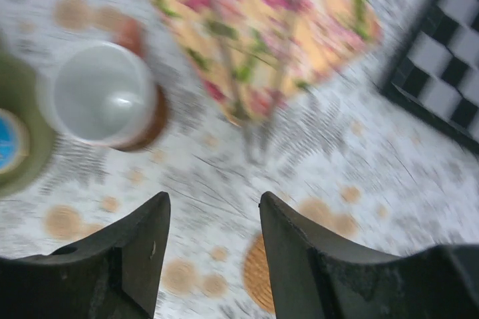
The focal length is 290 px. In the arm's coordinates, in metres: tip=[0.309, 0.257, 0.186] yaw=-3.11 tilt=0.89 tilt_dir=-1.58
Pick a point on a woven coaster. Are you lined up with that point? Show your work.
Woven coaster: pixel (255, 276)
Where the gripper would land if it went straight down: (207, 180)
Error right in the image ≈ 0.055 m
Error up in the image ≈ -0.113 m
Image right, in the arm's axes = (cos(yaw), sin(yaw)) = (cos(-3.11), sin(-3.11)) = (-1.000, -0.032)
Image up, in the arm's axes = (-sin(yaw), cos(yaw)) = (0.032, -1.000)
Move = error right × image right + error up × image up = 0.055 × (-1.000, -0.032) + (-0.113) × (0.032, -1.000) = (-0.059, 0.111) m
Goal = tip + move = (0.309, 0.257) + (-0.059, 0.111) = (0.250, 0.368) m
Distance to move = √((-0.059)² + 0.111²) = 0.126 m
Lined up (within 0.02 m)? 0.126 ≥ 0.02, so no
